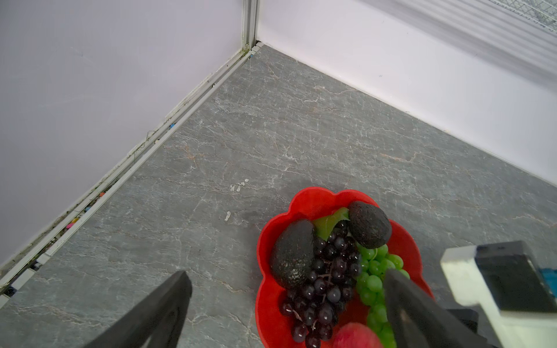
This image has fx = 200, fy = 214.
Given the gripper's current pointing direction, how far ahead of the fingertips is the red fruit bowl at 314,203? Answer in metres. 0.205
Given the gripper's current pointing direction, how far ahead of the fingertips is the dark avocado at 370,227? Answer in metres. 0.132
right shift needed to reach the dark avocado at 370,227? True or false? True.
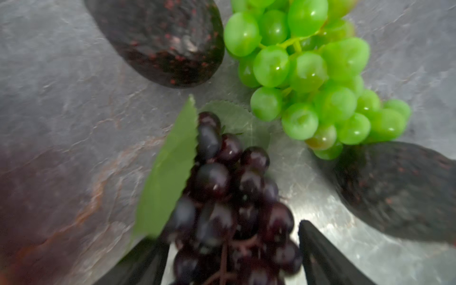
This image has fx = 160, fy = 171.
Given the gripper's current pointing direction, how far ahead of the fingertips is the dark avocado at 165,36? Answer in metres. 0.021
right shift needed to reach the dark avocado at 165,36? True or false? False.
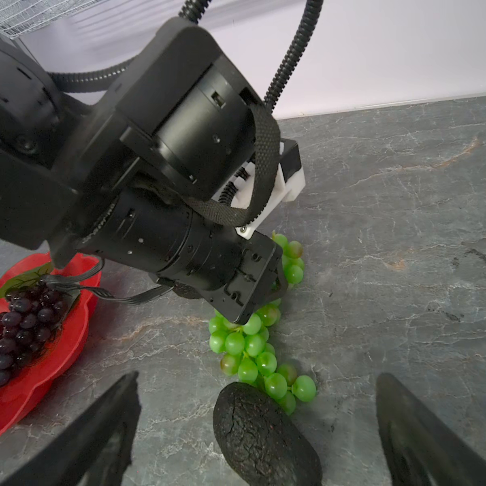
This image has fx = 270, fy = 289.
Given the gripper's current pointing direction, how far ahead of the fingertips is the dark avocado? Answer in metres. 0.042
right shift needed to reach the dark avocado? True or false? True.
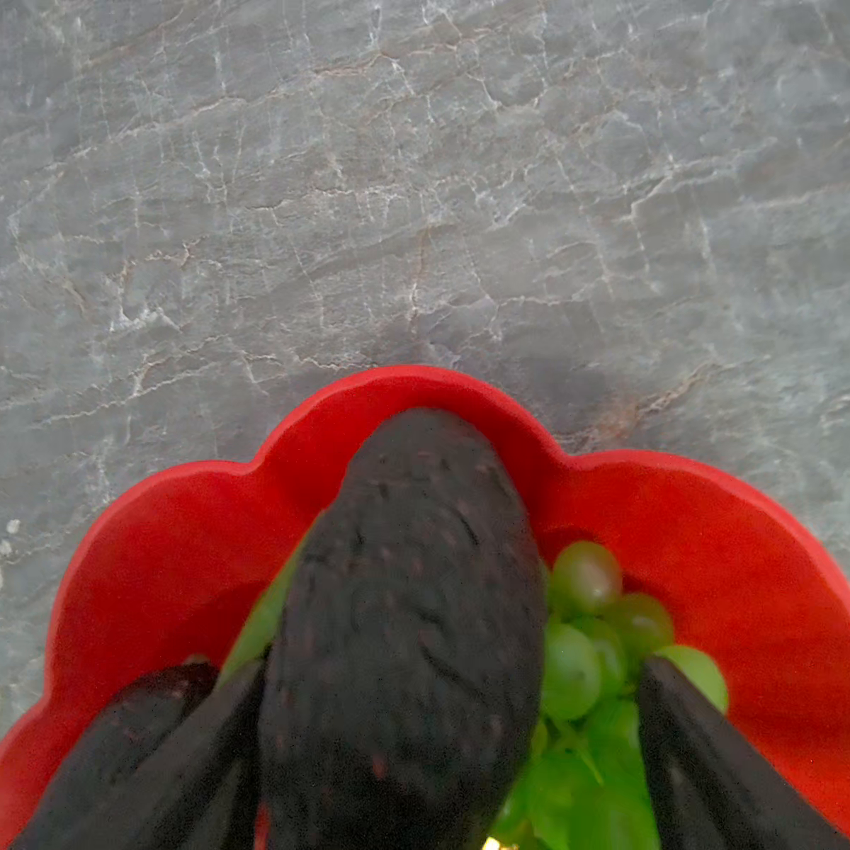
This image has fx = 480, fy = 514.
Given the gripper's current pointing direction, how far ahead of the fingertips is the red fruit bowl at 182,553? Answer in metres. 0.058
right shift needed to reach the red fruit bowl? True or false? False.
